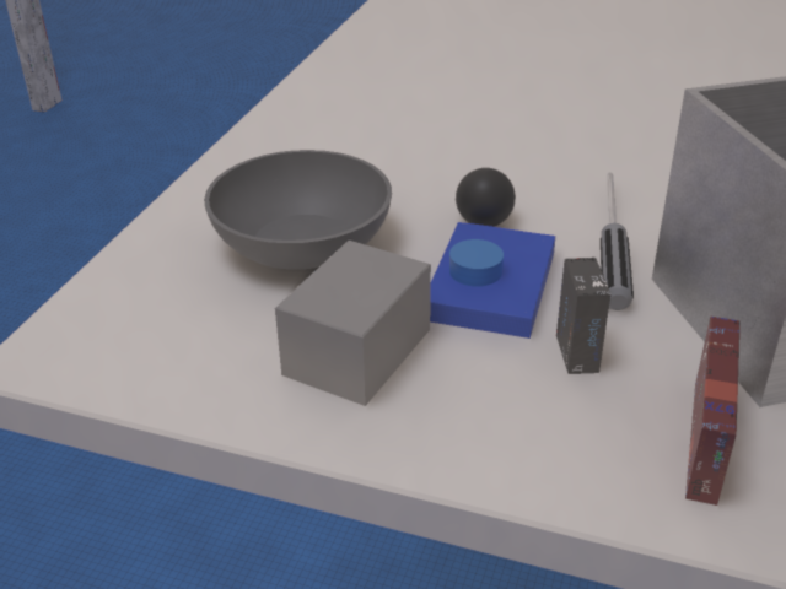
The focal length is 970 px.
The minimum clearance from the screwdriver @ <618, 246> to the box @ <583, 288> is 0.026 metres.
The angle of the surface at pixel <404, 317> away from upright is 0 degrees.
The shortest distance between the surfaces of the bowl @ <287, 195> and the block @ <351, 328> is 0.017 metres.
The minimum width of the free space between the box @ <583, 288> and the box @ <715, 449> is 0.050 metres.
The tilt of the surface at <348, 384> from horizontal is 90 degrees.
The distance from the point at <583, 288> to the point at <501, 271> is 0.085 metres.
